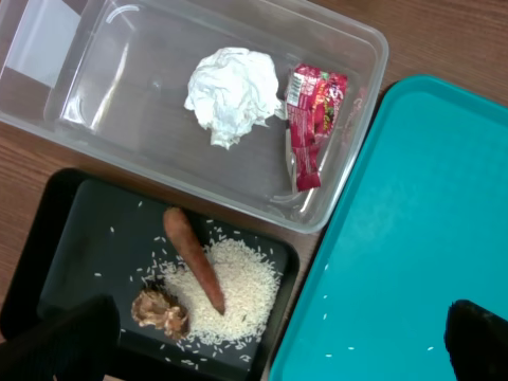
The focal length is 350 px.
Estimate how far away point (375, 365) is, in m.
0.39
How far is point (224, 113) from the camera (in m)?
0.34
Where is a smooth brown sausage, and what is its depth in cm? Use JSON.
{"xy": [195, 259], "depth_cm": 36.3}
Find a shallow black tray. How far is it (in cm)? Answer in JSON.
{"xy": [61, 243], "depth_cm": 38.1}
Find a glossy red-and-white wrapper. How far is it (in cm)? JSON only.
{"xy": [313, 119], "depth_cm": 37.2}
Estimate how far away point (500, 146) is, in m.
0.40
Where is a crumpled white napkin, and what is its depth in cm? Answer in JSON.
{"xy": [231, 93], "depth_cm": 33.3}
